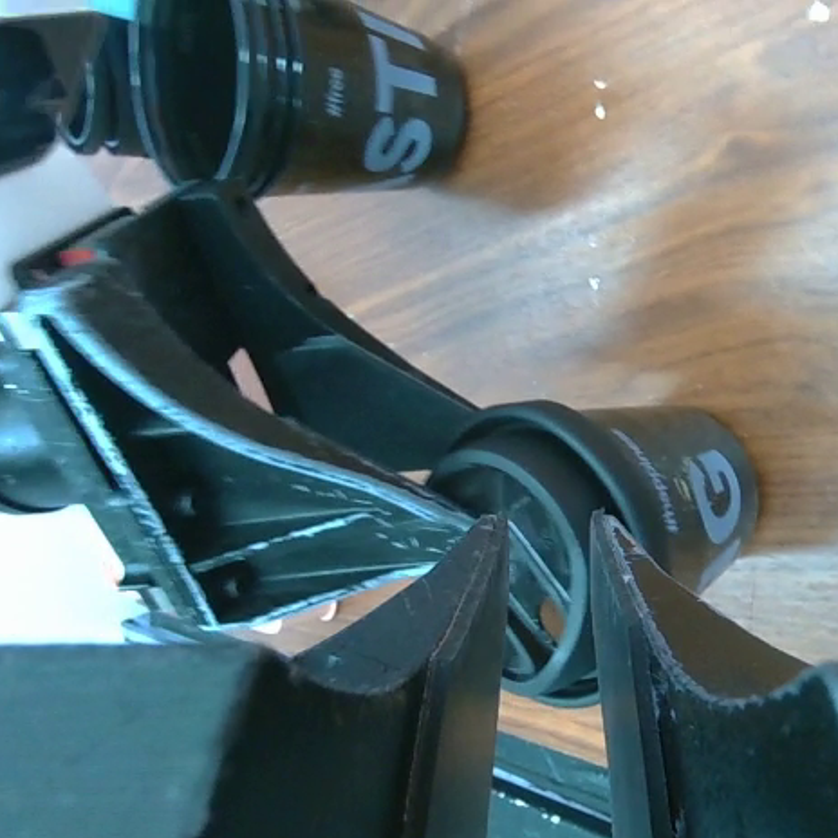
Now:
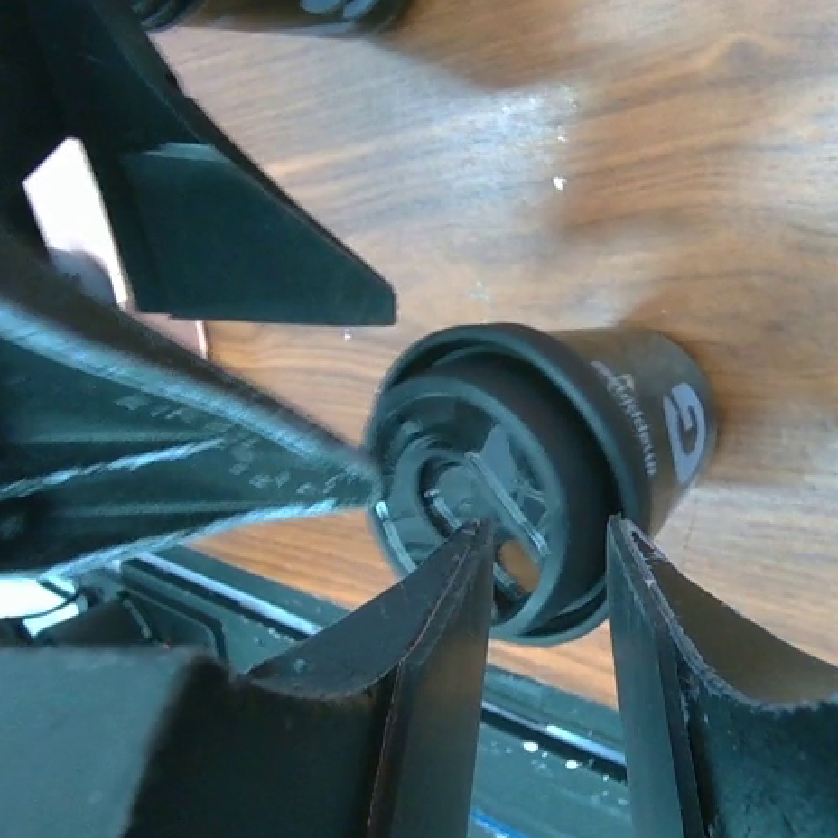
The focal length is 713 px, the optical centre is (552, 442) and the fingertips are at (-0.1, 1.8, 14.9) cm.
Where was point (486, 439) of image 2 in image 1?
[514, 503]
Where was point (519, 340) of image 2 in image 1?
[539, 412]
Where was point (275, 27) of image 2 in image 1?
[345, 187]
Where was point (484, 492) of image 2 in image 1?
[518, 551]
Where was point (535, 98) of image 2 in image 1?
[567, 213]
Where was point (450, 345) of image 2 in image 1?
[485, 426]
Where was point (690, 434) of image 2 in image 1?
[722, 497]
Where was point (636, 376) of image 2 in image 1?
[659, 443]
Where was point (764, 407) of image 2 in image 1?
[805, 466]
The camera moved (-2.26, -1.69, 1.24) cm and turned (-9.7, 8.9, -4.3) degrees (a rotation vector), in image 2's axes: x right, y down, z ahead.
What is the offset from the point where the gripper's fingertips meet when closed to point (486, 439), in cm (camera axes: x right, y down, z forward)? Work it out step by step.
Match in image 1: (514, 503)
Lens distortion: small
Without the rotation = (514, 503) rotated by (9.7, -8.9, 4.3) degrees = (401, 375)
Disparity in x = 401 - 486 = -85 px
Pixels from centre = 401 - 552 = -151 px
Depth = (focal length * move right - pixels from centre * move ahead) / disparity = (713 * (-2.26) - (-151) * 1.24) / (-85) = (-1611.38 - (-187.24)) / (-85) = -1424.14 / (-85) = 16.8 cm
Right of the camera = (x - centre x) * depth / focal length = (486 - 552) * 16.8 / 713 = -1.6 cm
Down from the camera = (y - centre y) * depth / focal length = (439 - 442) * 16.8 / 713 = -0.1 cm
From the fingertips = (right, down, depth) - fingertips = (-1.6, -0.1, 16.8) - (-0.1, 1.8, 14.9) = (-1.5, -1.9, 1.9) cm
If I closed now, would that point be between the fingertips? no
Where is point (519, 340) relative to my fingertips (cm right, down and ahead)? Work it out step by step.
Match in image 1: (539, 412)
Lens distortion: small
Without the rotation = (539, 412) rotated by (9.7, -8.9, 4.3) degrees = (432, 282)
Disparity in x = 432 - 519 = -87 px
Pixels from centre = 432 - 552 = -120 px
Depth = (focal length * move right - pixels from centre * move ahead) / disparity = (713 * (-2.26) - (-120) * 1.24) / (-87) = (-1611.38 - (-148.8)) / (-87) = -1462.58 / (-87) = 16.8 cm
Right of the camera = (x - centre x) * depth / focal length = (519 - 552) * 16.8 / 713 = -0.8 cm
Down from the camera = (y - centre y) * depth / focal length = (340 - 442) * 16.8 / 713 = -2.4 cm
From the fingertips = (right, down, depth) - fingertips = (-0.8, -2.4, 16.8) - (-0.1, 1.8, 14.9) = (-0.7, -4.2, 1.9) cm
If I closed now, would that point be between the fingertips? no
